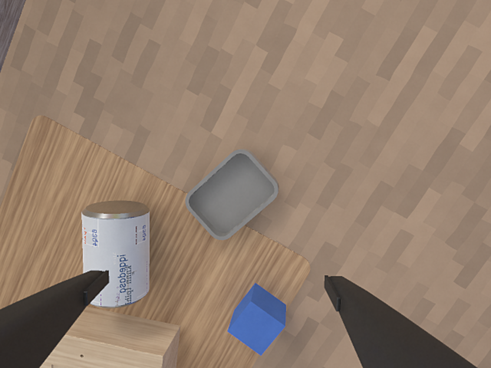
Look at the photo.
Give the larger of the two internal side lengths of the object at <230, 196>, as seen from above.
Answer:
0.092 metres
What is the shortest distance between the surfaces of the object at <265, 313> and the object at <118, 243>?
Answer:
0.106 metres
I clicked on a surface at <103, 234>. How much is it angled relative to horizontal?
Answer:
7°
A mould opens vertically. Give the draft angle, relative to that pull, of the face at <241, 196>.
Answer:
90°
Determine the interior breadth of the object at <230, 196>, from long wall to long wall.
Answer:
0.064 metres
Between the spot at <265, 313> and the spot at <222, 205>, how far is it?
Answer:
0.133 metres
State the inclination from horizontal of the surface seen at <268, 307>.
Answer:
90°
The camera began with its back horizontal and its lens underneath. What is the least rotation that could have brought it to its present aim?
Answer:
12°
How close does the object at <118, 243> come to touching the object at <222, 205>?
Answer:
0.043 metres
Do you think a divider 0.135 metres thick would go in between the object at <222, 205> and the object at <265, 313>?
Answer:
Nope
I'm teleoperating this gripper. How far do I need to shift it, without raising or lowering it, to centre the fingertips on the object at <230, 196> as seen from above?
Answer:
0.047 metres
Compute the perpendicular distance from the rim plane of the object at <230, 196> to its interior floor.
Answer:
0.014 metres
